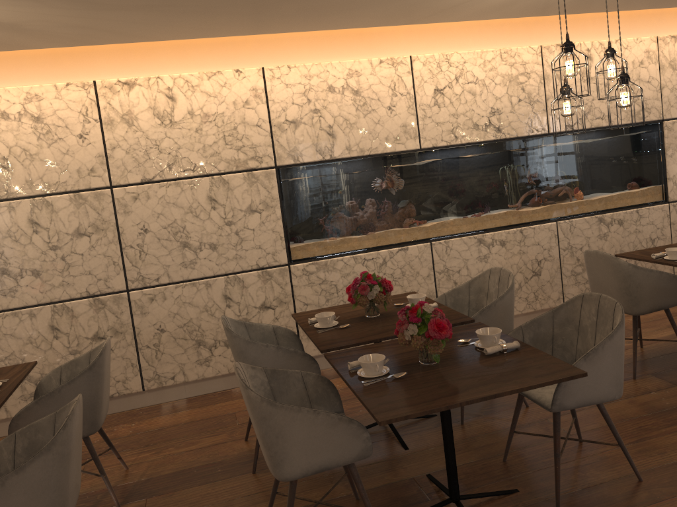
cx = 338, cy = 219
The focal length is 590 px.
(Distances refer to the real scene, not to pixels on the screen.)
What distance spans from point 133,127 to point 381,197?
6.65 ft

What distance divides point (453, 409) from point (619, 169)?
3.04m

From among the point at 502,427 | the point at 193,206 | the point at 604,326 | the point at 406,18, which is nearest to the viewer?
the point at 604,326

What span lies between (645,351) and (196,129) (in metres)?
3.80

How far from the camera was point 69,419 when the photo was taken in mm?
2216

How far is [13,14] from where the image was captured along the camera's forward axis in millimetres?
3048

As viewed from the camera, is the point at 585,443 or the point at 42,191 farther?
the point at 42,191

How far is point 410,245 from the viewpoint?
5005 millimetres

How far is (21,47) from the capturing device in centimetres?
370

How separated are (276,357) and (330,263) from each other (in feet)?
5.33

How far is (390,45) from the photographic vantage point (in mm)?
4869

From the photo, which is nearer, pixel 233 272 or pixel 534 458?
pixel 534 458

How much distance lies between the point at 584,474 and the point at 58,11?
3.59m

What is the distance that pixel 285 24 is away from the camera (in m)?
3.93

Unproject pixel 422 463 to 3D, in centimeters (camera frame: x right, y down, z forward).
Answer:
(46, 134, 320)

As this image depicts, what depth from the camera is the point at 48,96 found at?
4213mm

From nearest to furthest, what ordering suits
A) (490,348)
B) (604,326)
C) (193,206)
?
1. (490,348)
2. (604,326)
3. (193,206)

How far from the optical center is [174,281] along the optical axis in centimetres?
451

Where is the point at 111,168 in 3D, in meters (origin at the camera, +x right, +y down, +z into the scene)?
(-1.69, -0.38, 4.35)

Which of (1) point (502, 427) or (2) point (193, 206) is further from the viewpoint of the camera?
(2) point (193, 206)

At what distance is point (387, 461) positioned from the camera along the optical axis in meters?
3.27

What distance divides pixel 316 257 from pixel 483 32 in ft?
7.96

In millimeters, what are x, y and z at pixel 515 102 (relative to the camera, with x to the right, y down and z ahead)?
(1558, -1030, 5156)
